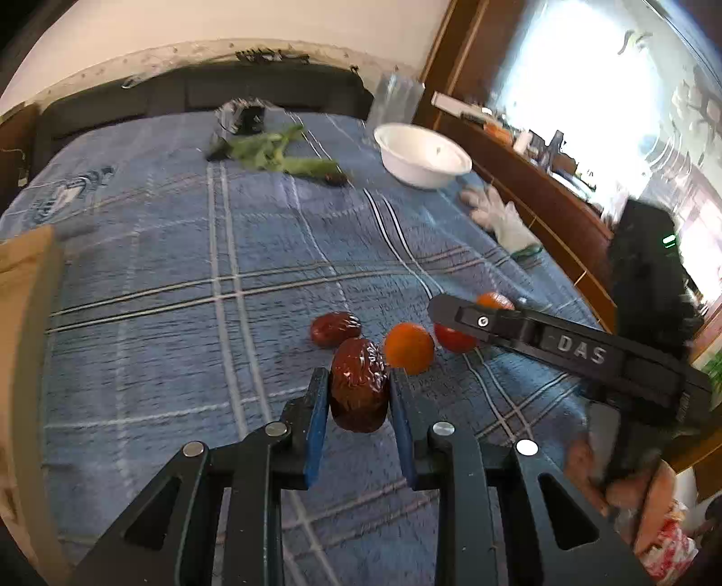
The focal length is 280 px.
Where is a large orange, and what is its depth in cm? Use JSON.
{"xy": [407, 345], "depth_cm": 15.8}
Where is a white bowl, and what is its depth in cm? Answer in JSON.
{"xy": [417, 155], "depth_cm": 40.2}
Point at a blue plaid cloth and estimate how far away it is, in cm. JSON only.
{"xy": [201, 271], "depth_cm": 17.6}
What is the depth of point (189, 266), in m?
0.17
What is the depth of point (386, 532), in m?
0.10
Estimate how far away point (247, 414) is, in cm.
12.7
